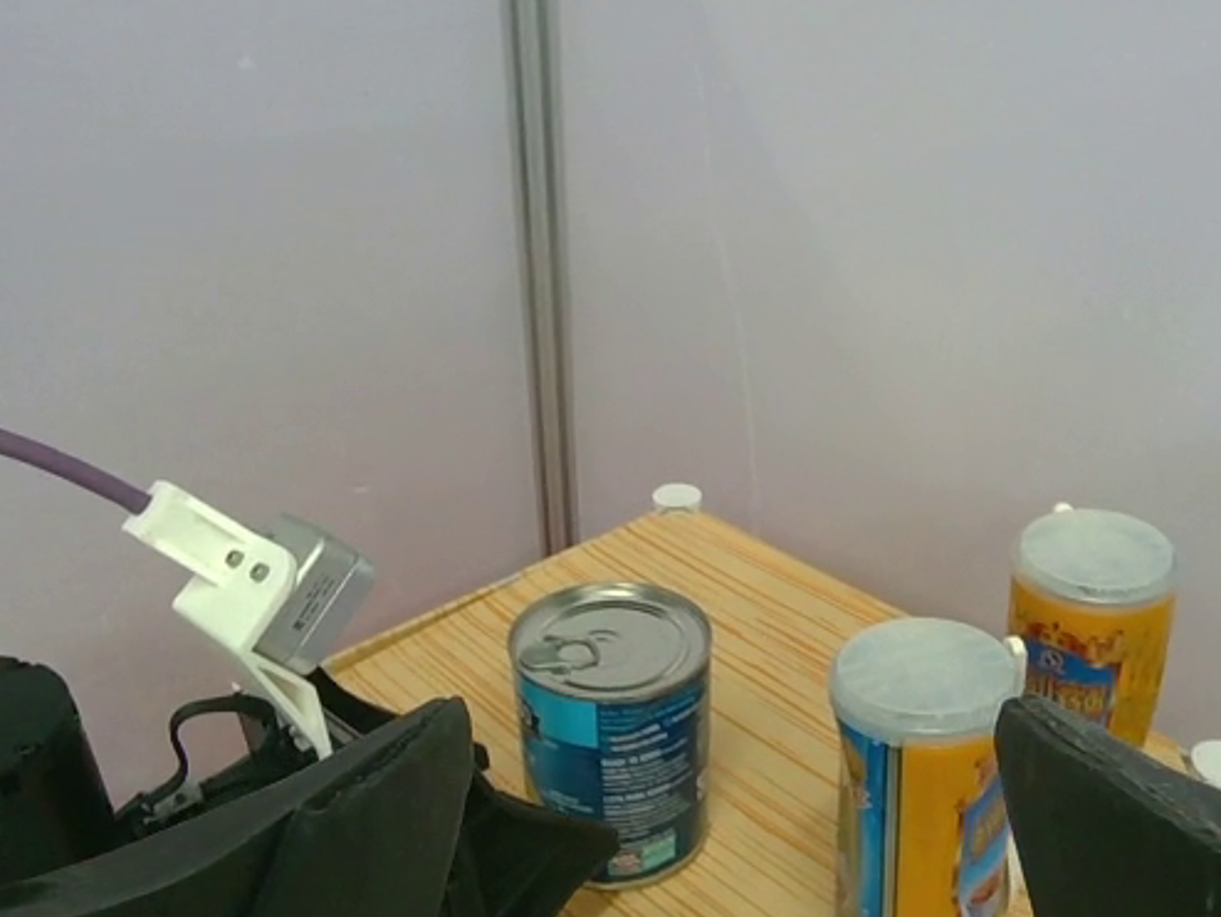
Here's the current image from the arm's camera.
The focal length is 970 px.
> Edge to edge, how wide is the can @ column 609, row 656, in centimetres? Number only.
7.7
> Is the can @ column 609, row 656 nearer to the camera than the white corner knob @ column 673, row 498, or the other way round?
can
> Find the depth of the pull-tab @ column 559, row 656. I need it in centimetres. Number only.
39.8
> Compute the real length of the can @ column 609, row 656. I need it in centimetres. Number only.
13.2
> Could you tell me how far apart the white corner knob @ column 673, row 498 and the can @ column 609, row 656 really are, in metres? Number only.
0.318
